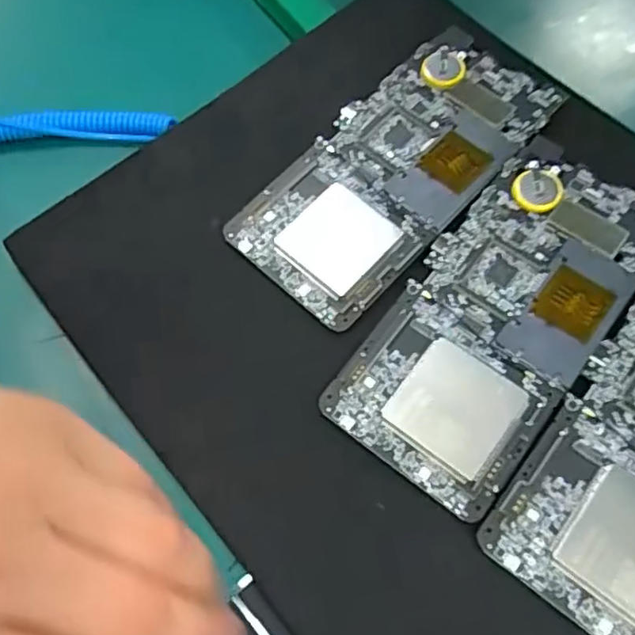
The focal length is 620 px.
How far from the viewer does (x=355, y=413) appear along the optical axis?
0.24 meters

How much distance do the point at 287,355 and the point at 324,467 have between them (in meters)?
0.05

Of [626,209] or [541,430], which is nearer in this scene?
[541,430]

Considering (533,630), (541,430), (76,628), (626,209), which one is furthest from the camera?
(626,209)

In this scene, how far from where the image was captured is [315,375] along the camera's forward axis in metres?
0.25

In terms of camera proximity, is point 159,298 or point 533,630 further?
point 159,298

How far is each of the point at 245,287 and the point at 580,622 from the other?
17.5 centimetres

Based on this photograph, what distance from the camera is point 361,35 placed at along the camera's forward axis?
0.31m

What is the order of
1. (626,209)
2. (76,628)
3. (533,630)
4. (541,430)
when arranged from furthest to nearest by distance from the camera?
1. (626,209)
2. (541,430)
3. (533,630)
4. (76,628)

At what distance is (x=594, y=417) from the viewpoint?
0.744 feet

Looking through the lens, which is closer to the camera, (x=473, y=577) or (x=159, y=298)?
(x=473, y=577)

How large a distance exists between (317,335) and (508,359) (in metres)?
0.08

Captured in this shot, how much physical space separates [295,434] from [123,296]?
98 mm

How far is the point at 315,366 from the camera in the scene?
0.25 meters

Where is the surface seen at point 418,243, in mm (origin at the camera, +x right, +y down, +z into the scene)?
(42, -31, 260)

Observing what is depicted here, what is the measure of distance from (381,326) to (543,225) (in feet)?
0.26

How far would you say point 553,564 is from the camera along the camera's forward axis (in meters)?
0.21

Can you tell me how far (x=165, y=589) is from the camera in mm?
167

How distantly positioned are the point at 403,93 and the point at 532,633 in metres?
0.23

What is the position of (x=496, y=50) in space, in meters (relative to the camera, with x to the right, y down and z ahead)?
(0.085, -0.127, 0.293)

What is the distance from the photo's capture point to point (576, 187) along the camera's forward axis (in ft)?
0.85

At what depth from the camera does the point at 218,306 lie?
0.27m

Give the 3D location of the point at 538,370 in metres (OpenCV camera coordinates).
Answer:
(0.083, 0.020, 0.233)
